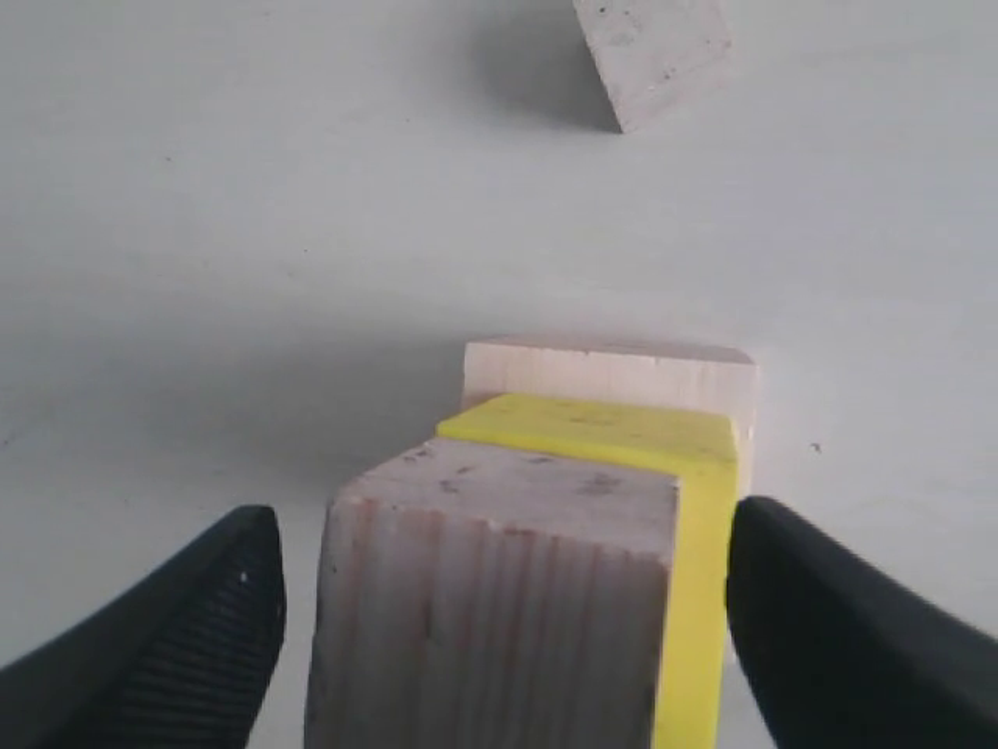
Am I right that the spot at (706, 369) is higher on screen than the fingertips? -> Yes.
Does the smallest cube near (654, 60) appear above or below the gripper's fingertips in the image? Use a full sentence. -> In the image, the smallest cube near (654, 60) is above the gripper's fingertips.
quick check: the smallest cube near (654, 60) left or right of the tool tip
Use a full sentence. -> Aligning the TCP with the smallest cube near (654, 60) requires a shift to the right.
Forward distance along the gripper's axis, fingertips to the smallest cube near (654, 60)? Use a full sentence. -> Projected onto the approach axis, the distance from the fingertips to the smallest cube near (654, 60) comes to 15.5 cm.
